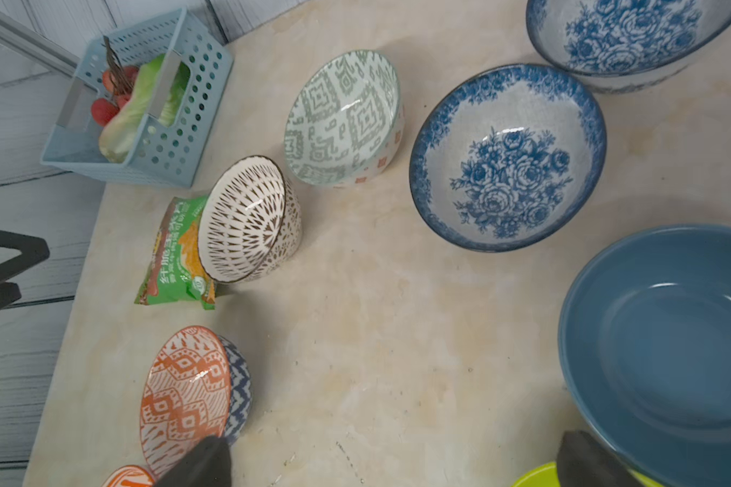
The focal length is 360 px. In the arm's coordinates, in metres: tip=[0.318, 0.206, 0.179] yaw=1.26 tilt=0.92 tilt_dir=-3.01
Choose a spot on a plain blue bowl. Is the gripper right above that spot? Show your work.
Plain blue bowl: at (717, 366)
Where the gripper would land: (516, 394)
Offset right in the image: about 0.103 m
Offset up in the image: about 0.017 m
Image right, in the arm's axes = (cos(yaw), sin(yaw)) = (cos(1.26), sin(1.26)) = (0.306, 0.952)
Image up, in the arm's axes = (-sin(yaw), cos(yaw)) = (-0.952, 0.306)
Move = offset right * image right + offset up * image up = 0.103 * (0.306, 0.952) + 0.017 * (-0.952, 0.306) = (0.015, 0.103) m
Goal = tip + move = (0.318, 0.206) + (0.015, 0.103) = (0.333, 0.309) m
Length of the move = sqrt(0.015^2 + 0.103^2) = 0.104 m
Lined up (within 0.02 m)? 0.104 >= 0.02, so no
